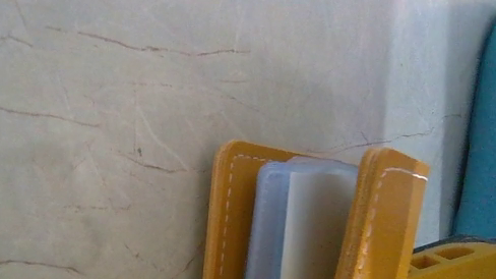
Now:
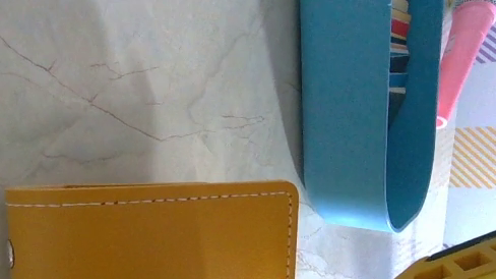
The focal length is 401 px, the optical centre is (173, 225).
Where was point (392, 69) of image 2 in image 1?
out of view
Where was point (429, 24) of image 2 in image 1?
out of view
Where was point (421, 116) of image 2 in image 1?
out of view
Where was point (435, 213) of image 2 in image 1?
out of view
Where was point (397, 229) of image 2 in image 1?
out of view
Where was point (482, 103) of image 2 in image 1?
out of view
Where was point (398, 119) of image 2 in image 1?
out of view
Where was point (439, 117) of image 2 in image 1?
out of view
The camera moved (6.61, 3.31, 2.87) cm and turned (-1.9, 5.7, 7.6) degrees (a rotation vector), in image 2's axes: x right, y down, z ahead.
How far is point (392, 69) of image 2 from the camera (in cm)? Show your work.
Match in image 1: out of view, so can't triangulate
Estimated depth ≈ 22.6 cm
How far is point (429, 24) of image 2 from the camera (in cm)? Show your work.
Match in image 1: out of view, so can't triangulate
Estimated depth ≈ 23.0 cm
